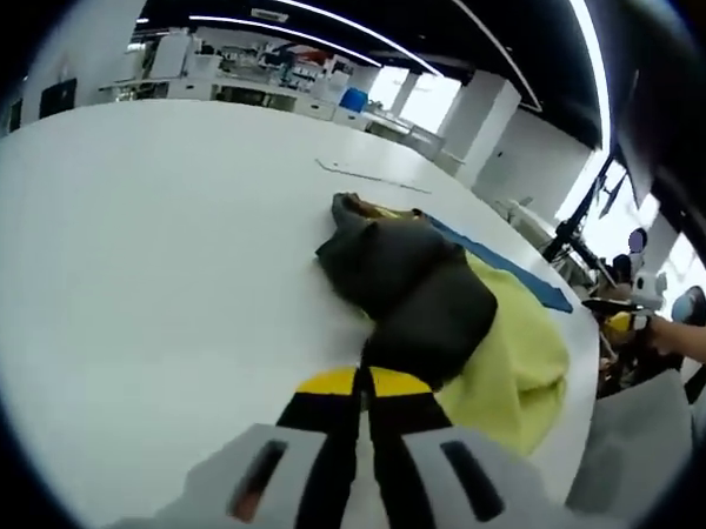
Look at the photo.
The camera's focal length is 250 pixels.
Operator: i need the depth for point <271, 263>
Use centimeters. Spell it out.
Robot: Nineteen centimetres
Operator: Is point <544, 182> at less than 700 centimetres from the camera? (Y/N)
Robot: Y
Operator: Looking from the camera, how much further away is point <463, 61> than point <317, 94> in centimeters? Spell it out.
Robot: One hundred thirty-seven centimetres
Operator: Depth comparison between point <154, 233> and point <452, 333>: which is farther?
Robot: Point <154, 233>
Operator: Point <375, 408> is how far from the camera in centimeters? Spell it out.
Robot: Eight centimetres
